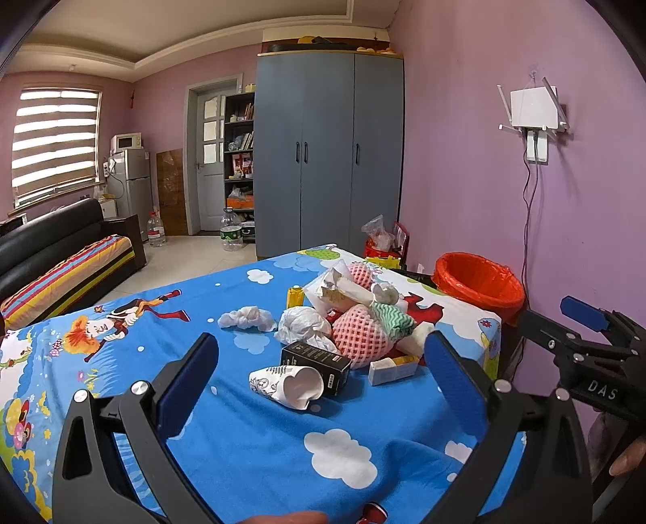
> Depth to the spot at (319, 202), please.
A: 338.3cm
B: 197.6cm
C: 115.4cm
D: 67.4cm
B
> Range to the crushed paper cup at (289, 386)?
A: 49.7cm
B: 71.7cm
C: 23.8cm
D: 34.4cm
C
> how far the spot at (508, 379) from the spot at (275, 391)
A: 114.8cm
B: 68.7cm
B
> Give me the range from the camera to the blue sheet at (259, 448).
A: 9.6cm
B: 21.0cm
B
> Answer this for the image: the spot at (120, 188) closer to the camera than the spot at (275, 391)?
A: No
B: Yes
A
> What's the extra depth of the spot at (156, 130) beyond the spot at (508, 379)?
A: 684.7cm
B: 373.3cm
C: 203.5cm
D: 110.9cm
C
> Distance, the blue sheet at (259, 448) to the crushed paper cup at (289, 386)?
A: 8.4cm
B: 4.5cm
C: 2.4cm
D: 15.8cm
A
